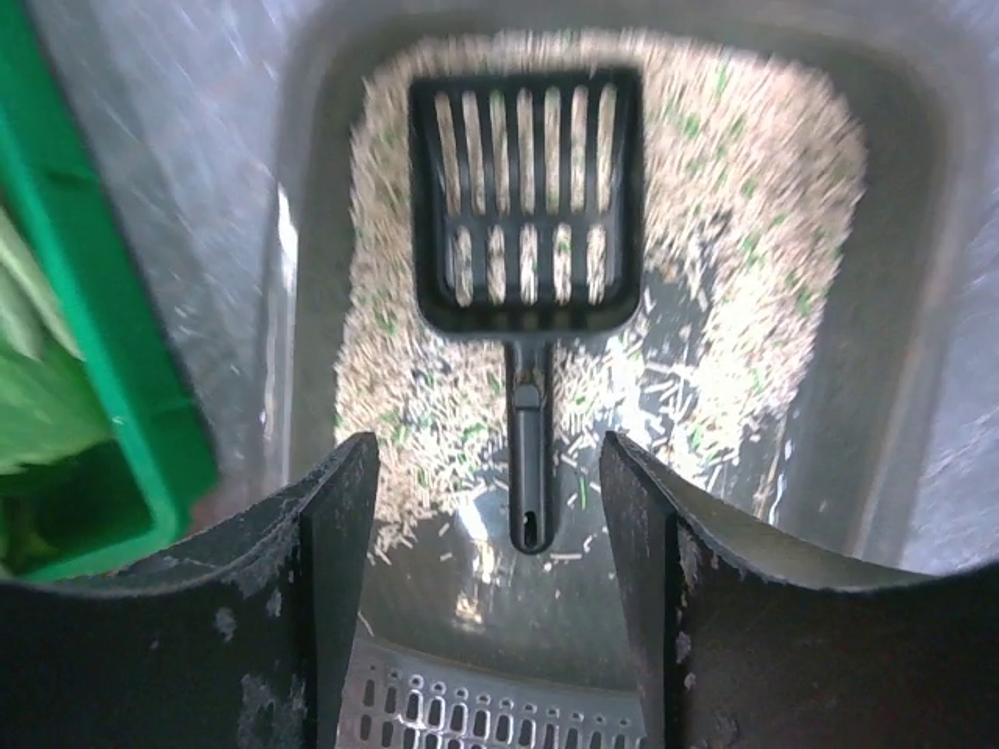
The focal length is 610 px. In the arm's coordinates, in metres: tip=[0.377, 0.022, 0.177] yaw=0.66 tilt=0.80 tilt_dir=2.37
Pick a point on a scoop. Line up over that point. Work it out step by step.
Scoop: pixel (526, 203)
Spot straight below the gripper: (530, 387)
Gap right in the picture ≈ -0.002 m
Gap up in the picture ≈ 0.084 m
Picture right, in the arm's axes = (cos(yaw), sin(yaw)) = (cos(0.66), sin(0.66)) = (0.790, 0.613)
Picture up, in the arm's axes = (-sin(yaw), cos(yaw)) = (-0.613, 0.790)
Move = gap right × picture right + gap up × picture up = -0.002 × (0.790, 0.613) + 0.084 × (-0.613, 0.790) = (-0.053, 0.065) m
New position = tip + move = (0.377, 0.022) + (-0.053, 0.065) = (0.324, 0.087) m
Distance to move = √((-0.053)² + 0.065²) = 0.084 m
Lined up to begin with (within 0.02 m)? 0.084 ≥ 0.02, so no
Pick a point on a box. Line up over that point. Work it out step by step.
Box: pixel (898, 312)
Spot straight below the gripper: (530, 387)
Gap right in the picture ≈ 0.155 m
Gap up in the picture ≈ 0.032 m
Picture right, in the arm's axes = (cos(yaw), sin(yaw)) = (cos(0.66), sin(0.66)) = (0.790, 0.613)
Picture up, in the arm's axes = (-sin(yaw), cos(yaw)) = (-0.613, 0.790)
Move = gap right × picture right + gap up × picture up = 0.155 × (0.790, 0.613) + 0.032 × (-0.613, 0.790) = (0.103, 0.120) m
New position = tip + move = (0.377, 0.022) + (0.103, 0.120) = (0.480, 0.142) m
Distance to move = √(0.103² + 0.120²) = 0.158 m
Lined up to begin with (within 0.02 m)? 0.158 ≥ 0.02, so no
